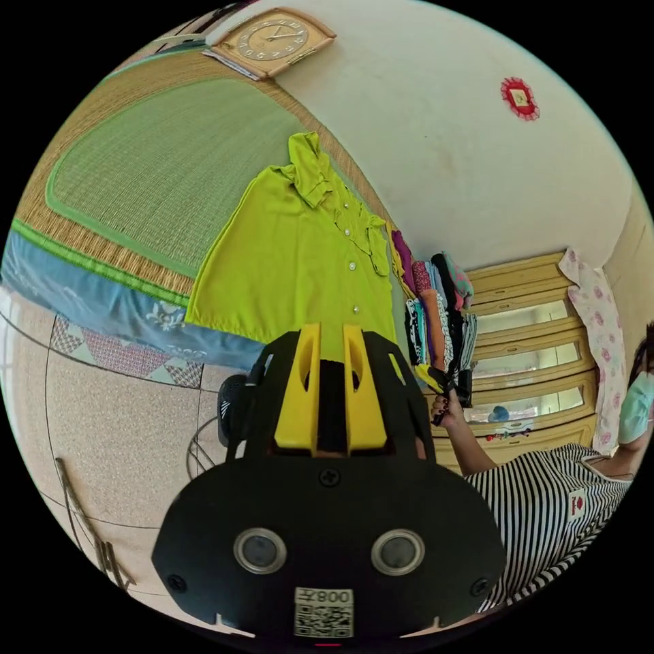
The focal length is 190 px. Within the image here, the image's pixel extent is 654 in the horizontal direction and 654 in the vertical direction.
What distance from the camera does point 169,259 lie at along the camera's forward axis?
0.558 ft

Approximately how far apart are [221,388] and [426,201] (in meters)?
1.52

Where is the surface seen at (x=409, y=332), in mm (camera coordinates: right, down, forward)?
(408, 0, 923)

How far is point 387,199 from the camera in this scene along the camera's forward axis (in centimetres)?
100.3

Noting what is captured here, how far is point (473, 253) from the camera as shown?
1294 millimetres

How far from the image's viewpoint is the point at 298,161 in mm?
359

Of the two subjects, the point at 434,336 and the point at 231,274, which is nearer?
the point at 231,274

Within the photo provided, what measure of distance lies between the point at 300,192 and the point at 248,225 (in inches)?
7.91

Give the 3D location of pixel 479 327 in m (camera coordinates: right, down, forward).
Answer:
(1.331, -0.042, 1.383)

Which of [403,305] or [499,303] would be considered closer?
[403,305]

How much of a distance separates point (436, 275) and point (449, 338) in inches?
24.87

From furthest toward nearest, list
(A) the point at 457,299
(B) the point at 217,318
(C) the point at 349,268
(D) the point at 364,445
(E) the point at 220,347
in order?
(A) the point at 457,299 → (C) the point at 349,268 → (E) the point at 220,347 → (B) the point at 217,318 → (D) the point at 364,445

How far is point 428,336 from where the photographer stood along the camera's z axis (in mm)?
891

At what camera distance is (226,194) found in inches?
9.40

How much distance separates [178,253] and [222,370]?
2.160 ft

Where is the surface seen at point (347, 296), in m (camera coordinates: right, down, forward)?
(0.043, -0.087, 0.463)

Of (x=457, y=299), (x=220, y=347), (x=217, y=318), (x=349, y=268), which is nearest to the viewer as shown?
(x=217, y=318)

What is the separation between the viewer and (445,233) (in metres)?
1.18

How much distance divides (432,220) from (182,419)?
1781 millimetres

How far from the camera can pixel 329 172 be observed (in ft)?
1.73

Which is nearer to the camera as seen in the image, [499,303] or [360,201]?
[360,201]

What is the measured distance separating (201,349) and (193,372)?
0.45 m

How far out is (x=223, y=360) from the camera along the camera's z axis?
0.38 metres
